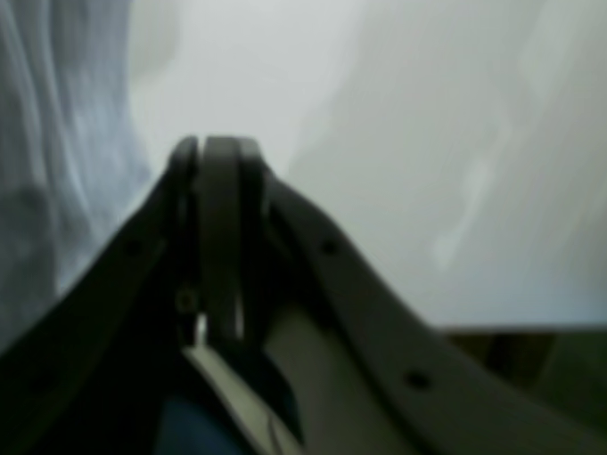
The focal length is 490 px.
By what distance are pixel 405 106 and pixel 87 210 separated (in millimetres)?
146

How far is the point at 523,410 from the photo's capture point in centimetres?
5.9

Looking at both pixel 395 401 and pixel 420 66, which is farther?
pixel 420 66

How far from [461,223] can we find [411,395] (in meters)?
0.246

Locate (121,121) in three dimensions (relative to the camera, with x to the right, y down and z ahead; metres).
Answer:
(-0.056, -0.033, 0.144)

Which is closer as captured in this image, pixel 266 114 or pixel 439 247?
pixel 266 114

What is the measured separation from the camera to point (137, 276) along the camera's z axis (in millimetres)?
75

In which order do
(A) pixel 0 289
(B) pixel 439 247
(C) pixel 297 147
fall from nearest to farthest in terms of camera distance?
(A) pixel 0 289, (C) pixel 297 147, (B) pixel 439 247

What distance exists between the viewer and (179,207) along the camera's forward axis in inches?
3.71

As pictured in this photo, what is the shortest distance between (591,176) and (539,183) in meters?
0.072

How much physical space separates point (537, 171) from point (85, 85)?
0.932 ft

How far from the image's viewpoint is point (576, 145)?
1.146ft

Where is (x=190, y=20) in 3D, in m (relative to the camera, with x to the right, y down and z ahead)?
(-0.035, -0.064, 0.146)

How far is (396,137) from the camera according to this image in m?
0.229

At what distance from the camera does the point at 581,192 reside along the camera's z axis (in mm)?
382

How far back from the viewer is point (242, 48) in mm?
161

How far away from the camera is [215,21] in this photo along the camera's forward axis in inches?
5.96

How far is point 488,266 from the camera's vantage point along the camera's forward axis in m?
0.330

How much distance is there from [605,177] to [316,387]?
0.394 meters

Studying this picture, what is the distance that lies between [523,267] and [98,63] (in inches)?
12.70

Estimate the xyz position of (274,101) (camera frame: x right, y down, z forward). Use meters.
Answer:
(-0.011, -0.046, 0.178)

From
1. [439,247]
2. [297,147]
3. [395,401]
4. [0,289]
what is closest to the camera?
[395,401]

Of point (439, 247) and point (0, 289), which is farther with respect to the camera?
point (439, 247)
